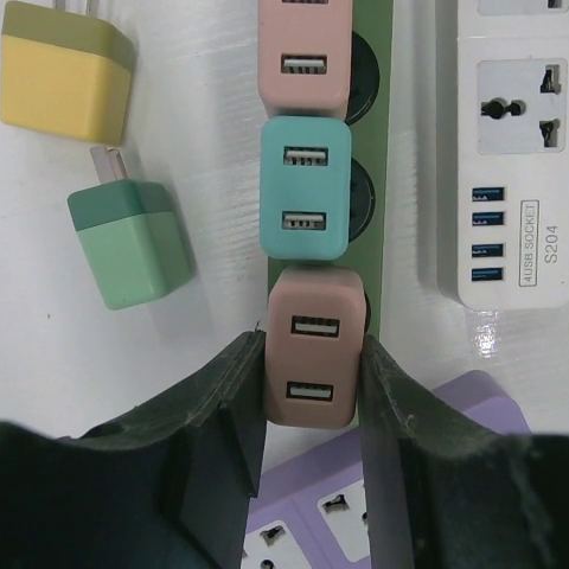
**Question:** Would it be accurate to say the green power strip is farther from the camera than the brown-pink plug?
**Answer:** yes

**Question:** Judging sizes from this photo as if everything were the same distance away, would you underestimate or overestimate the size of the green power strip relative to the brown-pink plug?
**Answer:** underestimate

**Question:** To group a napkin with the green power strip, which side of the photo, right or left, should it be placed on?
**Answer:** right

**Question:** Within the frame, could more equal-width items be lined up side by side to the right of the green power strip than to its left?
**Answer:** no

